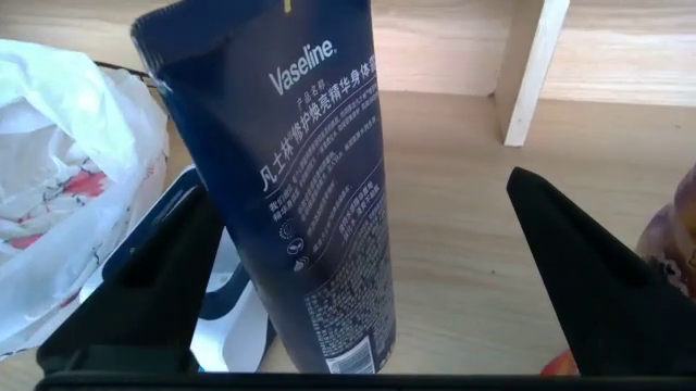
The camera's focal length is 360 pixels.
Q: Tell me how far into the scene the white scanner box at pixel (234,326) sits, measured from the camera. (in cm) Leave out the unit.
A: 16.5
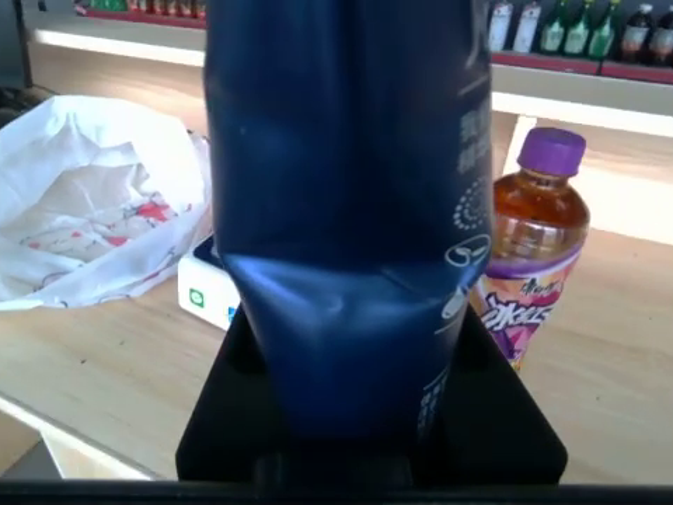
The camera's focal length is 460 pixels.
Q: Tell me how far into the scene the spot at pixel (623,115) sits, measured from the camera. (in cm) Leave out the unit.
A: 46.2
